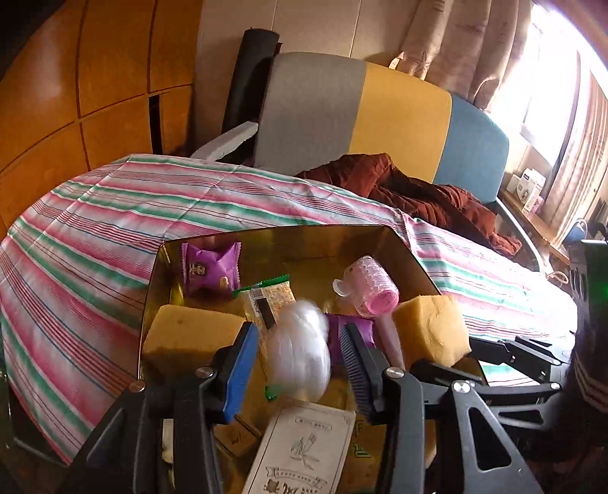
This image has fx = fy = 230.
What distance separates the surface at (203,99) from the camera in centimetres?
roughly 97.8 cm
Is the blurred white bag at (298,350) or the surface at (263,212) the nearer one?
the blurred white bag at (298,350)
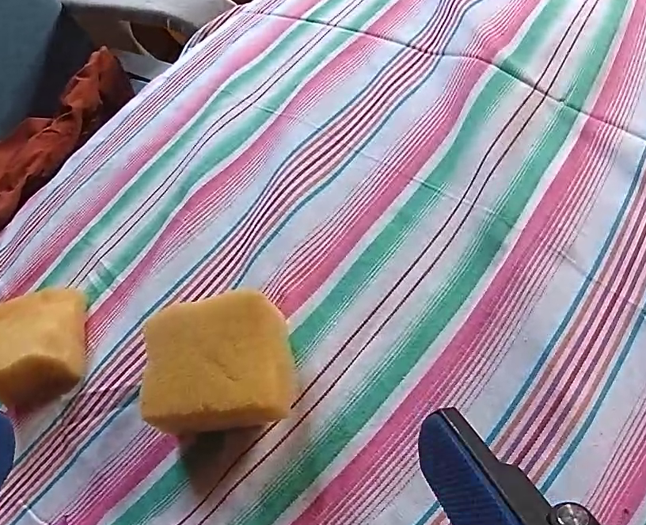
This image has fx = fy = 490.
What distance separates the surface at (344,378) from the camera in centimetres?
roughly 21.2 cm
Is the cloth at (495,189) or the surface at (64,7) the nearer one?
the cloth at (495,189)
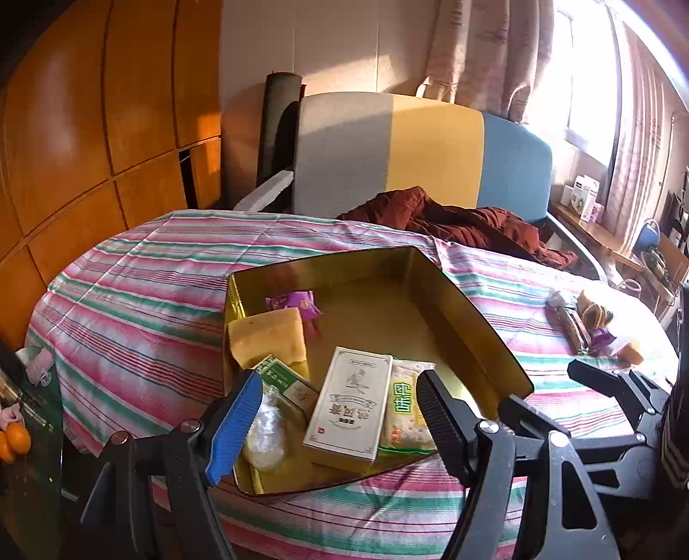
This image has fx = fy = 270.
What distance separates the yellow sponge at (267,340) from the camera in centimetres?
roughly 24.8 cm
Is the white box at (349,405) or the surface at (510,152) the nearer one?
the white box at (349,405)
